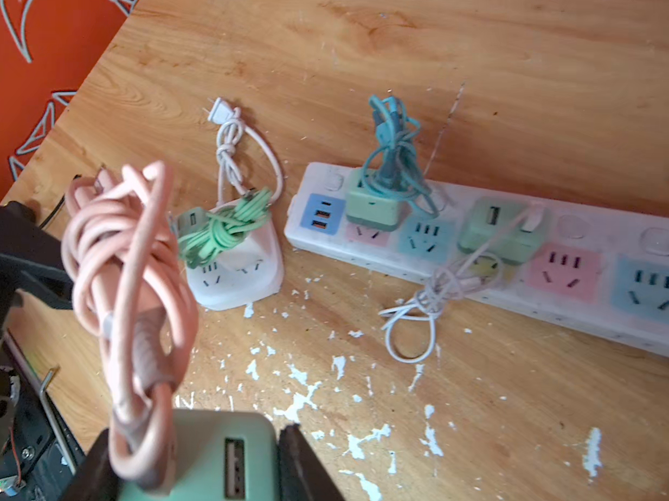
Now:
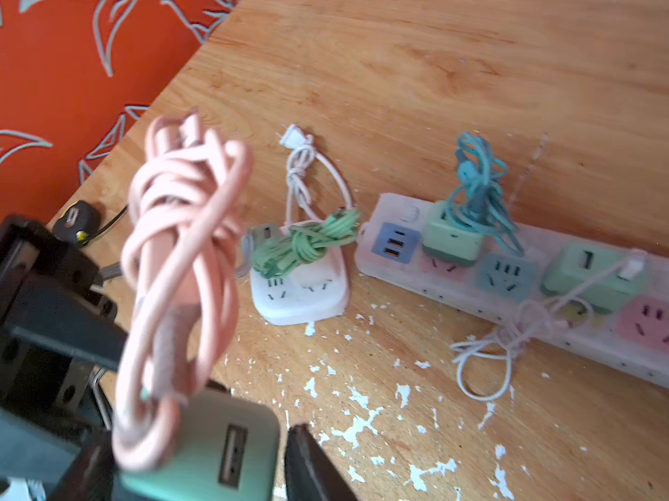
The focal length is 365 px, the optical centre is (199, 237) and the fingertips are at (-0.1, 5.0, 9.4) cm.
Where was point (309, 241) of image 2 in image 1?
[225, 227]
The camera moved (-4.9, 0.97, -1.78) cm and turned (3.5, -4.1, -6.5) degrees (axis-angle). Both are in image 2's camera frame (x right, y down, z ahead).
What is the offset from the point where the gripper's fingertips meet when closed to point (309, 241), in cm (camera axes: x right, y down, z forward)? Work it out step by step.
Match in image 1: (225, 227)
Lens distortion: small
With the camera's turn undone = (225, 227) rotated by (-3.5, 4.1, 6.5) degrees = (251, 254)
Disparity in x = 251 - 309 = -58 px
Pixels from centre = 251 - 199 = 52 px
Depth = (focal length × move right - pixels from centre × move ahead) / disparity = (365 × (-4.9) - 52 × (-1.78)) / (-58) = (-1788.5 - (-92.56)) / (-58) = -1695.94 / (-58) = 29.2 cm
Right of the camera = (x - centre x) × depth / focal length = (309 - 199) × 29.2 / 365 = 8.8 cm
Down from the camera = (y - centre y) × depth / focal length = (241 - 237) × 29.2 / 365 = 0.3 cm
Offset = (right, down, depth) - fingertips = (8.8, 0.3, 29.2) - (-0.1, 5.0, 9.4) = (8.9, -4.7, 19.8) cm
Would the fingertips close on that exact spot? no
